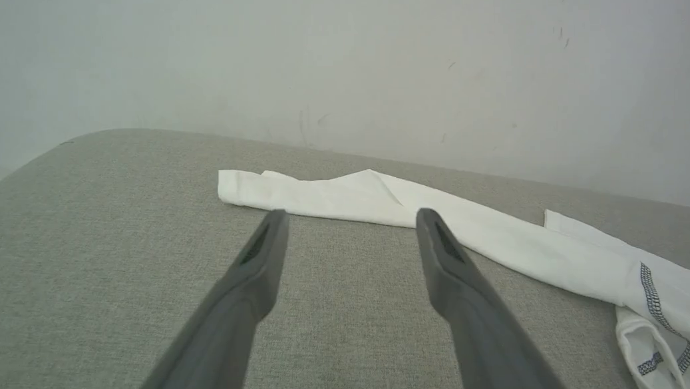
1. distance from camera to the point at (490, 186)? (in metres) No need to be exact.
0.43
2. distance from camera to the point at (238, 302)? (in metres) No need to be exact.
0.08
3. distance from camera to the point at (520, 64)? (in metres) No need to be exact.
0.52
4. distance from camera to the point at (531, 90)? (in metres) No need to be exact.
0.55
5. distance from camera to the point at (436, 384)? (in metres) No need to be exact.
0.20
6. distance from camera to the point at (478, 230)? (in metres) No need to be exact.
0.30
